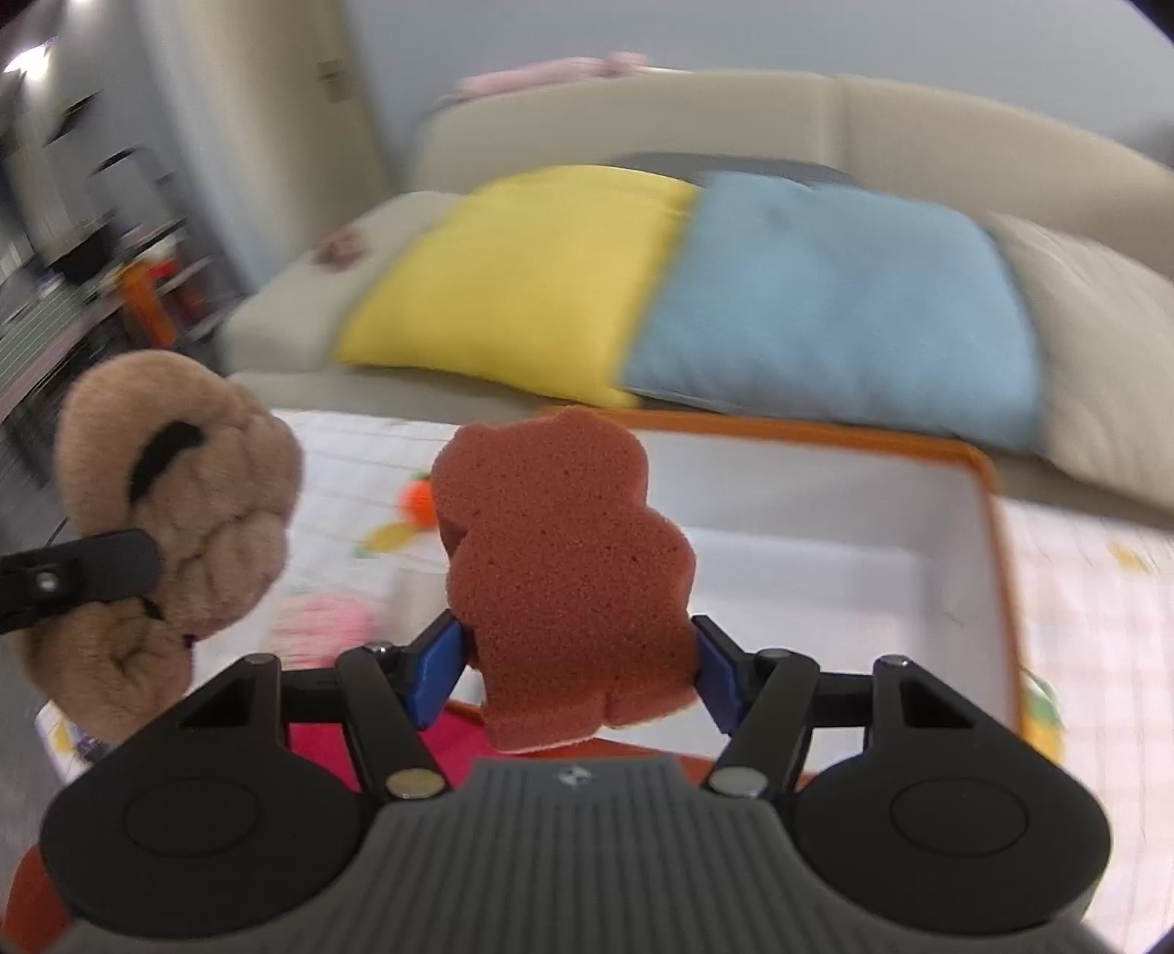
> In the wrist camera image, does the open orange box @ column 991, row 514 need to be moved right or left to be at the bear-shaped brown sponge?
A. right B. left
B. left
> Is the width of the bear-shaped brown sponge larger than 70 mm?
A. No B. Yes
A. No
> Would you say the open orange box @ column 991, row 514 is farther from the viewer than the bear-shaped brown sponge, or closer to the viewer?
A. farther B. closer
A. farther
